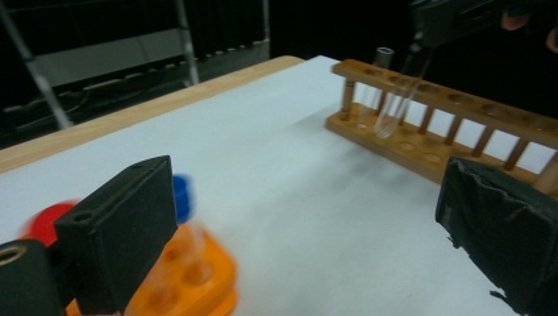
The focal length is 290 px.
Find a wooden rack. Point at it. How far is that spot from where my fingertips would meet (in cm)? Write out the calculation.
Where the fingertips would meet: pixel (303, 177), depth ≈ 11.4 cm
Wooden rack: pixel (421, 149), depth ≈ 32.2 cm
Ahead = object depth − fingertip depth = 32.2 − 11.4 = 20.8 cm
Right of the fingertips ≈ 15.2 cm
Down from the fingertips ≈ -1.8 cm
Straight-line distance = √(ahead² + right² + down²) = √(20.8² + 15.2² + (-1.8)²) = 25.8 cm
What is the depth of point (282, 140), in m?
0.362
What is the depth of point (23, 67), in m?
1.595
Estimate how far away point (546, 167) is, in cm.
23.5
